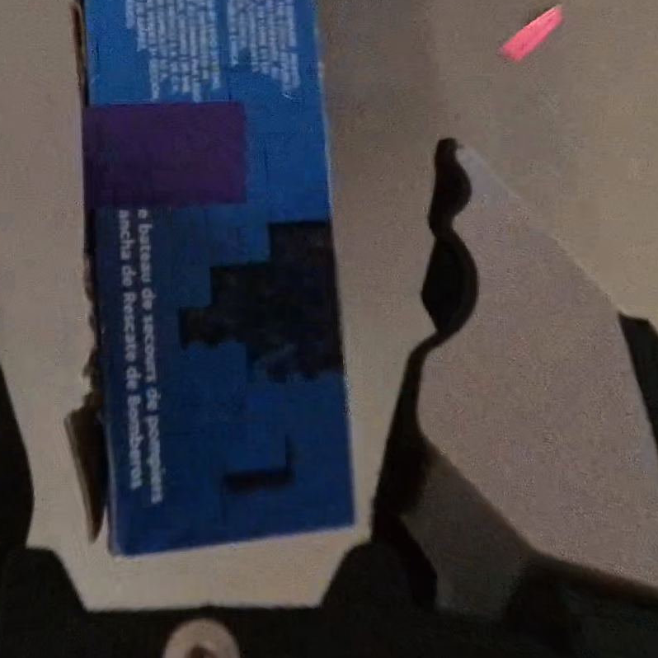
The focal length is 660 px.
**In the actual world, the point at 112,328 is how far from the point at 530,220?**
92 millimeters

**hey which is further back, the point at 530,220 or the point at 326,314**
the point at 326,314

**Tell me how far it is between the point at 525,505 and the point at 588,332.**
30 millimeters

**Please compare the point at 243,211 and the point at 588,332 and say which is nearer to the camera.**
the point at 588,332

**Identify the one closer to the camera: the point at 141,187 or the point at 525,505.**
the point at 525,505

